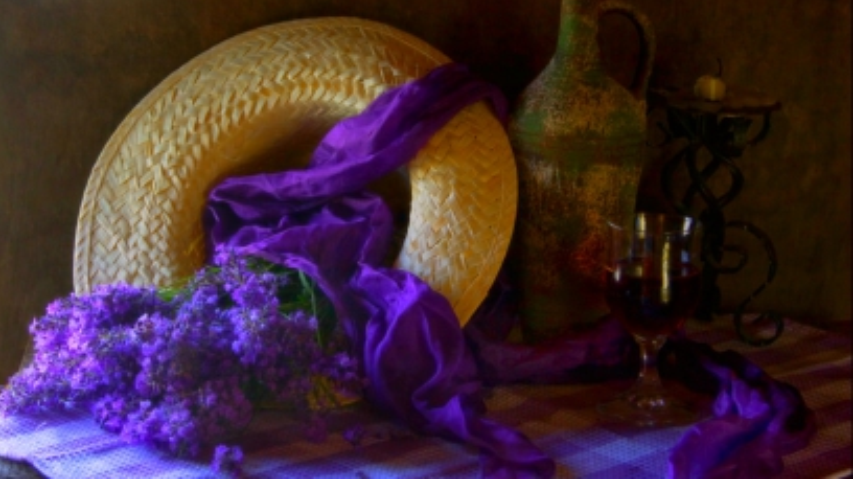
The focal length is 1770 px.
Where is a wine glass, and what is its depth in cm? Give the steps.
Position in the image: (651, 306)
Endpoints: (647, 425), (655, 214)
Size in the image = sqrt((655 - 647)^2 + (425 - 214)^2) = 211 px
True size ≈ 16.3 cm
Depth = focal length * true size / size in the image = 1770 * 16.3 / 211 = 136.7 cm
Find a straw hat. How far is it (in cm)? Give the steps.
Position in the image: (281, 132)
Endpoints: (97, 162), (511, 153)
Size in the image = sqrt((511 - 97)^2 + (162 - 153)^2) = 414 px
True size ≈ 34.8 cm
Depth = focal length * true size / size in the image = 1770 * 34.8 / 414 = 148.8 cm
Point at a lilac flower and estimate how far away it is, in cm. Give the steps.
Position in the image: (187, 358)
Endpoints: (11, 379), (346, 350)
Size in the image = sqrt((346 - 11)^2 + (379 - 350)^2) = 336 px
True size ≈ 25.0 cm
Depth = focal length * true size / size in the image = 1770 * 25.0 / 336 = 131.7 cm
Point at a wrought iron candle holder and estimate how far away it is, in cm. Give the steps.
Position in the image: (722, 155)
Endpoints: (703, 99), (745, 341)
Size in the image = sqrt((745 - 703)^2 + (341 - 99)^2) = 246 px
True size ≈ 21.4 cm
Depth = focal length * true size / size in the image = 1770 * 21.4 / 246 = 154.0 cm
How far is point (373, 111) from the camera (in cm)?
146.8
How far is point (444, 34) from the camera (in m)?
1.615
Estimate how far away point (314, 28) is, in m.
1.533
